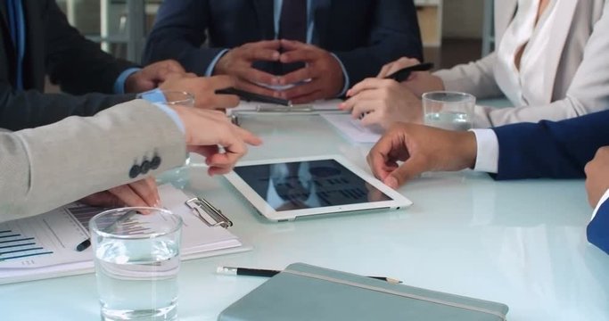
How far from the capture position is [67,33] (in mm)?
2055

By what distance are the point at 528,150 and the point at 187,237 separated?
0.63 metres

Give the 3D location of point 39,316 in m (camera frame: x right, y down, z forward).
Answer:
(-0.27, 0.16, 0.84)

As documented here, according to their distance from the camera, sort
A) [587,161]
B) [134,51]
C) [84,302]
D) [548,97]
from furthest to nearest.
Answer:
1. [134,51]
2. [548,97]
3. [587,161]
4. [84,302]

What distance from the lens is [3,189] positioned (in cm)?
93

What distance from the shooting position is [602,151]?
1.26 meters

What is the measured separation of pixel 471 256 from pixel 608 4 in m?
0.75

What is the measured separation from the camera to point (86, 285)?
2.98 feet

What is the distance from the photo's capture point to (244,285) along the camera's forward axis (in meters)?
0.91

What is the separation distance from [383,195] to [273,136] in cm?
44

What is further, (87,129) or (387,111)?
(387,111)

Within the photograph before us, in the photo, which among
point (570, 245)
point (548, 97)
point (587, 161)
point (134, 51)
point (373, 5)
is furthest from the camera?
point (134, 51)

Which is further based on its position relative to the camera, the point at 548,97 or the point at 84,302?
the point at 548,97

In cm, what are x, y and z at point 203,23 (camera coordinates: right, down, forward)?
(-28, -38, 227)

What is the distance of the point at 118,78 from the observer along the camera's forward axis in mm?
1904

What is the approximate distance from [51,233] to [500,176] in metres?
0.72

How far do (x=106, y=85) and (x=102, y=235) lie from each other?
116 cm

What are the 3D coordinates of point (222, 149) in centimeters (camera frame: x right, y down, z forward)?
(-11, -2, 114)

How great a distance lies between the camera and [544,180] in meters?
1.37

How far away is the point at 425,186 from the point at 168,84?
65 centimetres

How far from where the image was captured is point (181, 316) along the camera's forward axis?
84 cm

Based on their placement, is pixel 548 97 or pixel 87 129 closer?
pixel 87 129

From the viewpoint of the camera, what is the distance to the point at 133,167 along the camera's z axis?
1.03 m
